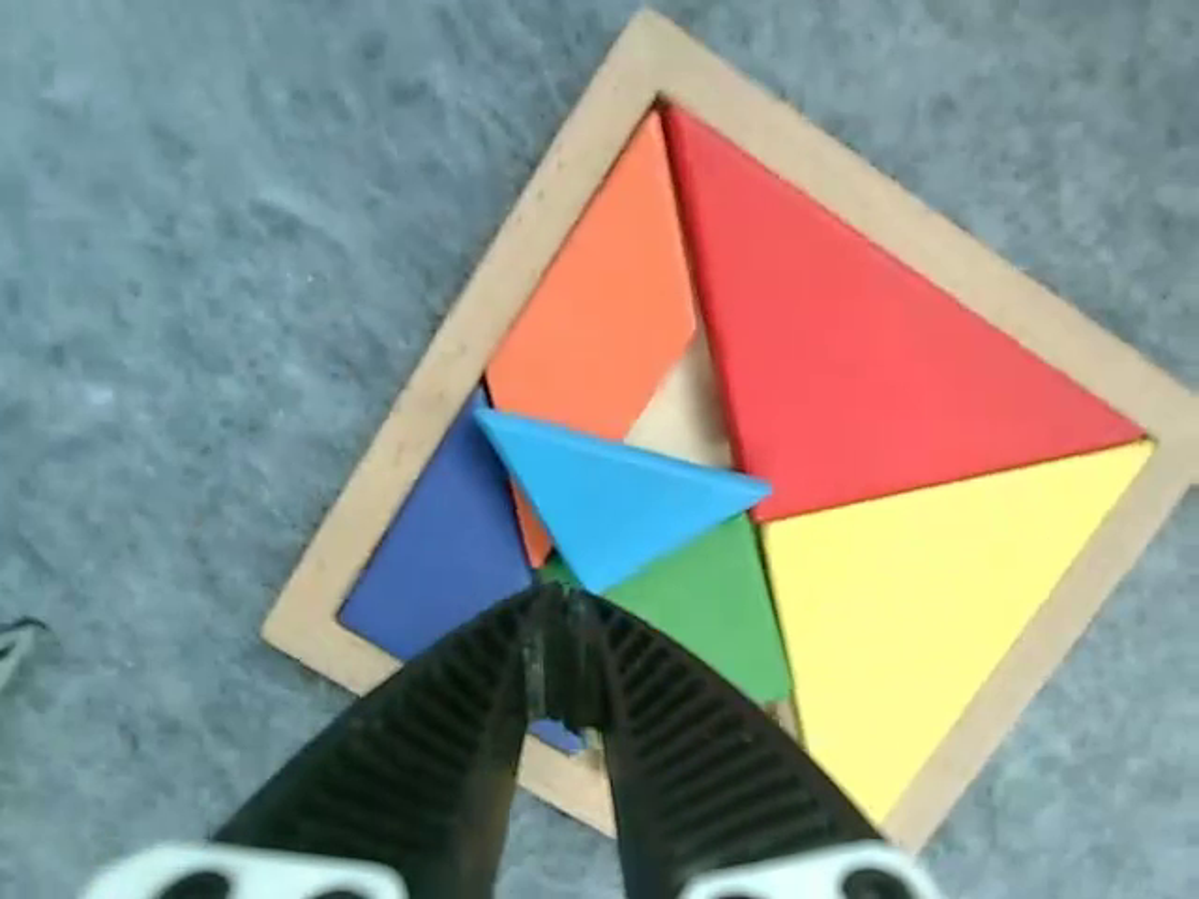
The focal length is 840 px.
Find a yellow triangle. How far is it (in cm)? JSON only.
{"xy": [905, 594], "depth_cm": 14.6}
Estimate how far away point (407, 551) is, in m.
0.143
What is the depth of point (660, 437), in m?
0.148
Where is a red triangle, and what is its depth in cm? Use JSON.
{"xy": [872, 388], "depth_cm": 14.0}
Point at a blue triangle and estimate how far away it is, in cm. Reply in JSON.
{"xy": [619, 506], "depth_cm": 14.0}
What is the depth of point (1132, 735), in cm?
16.2
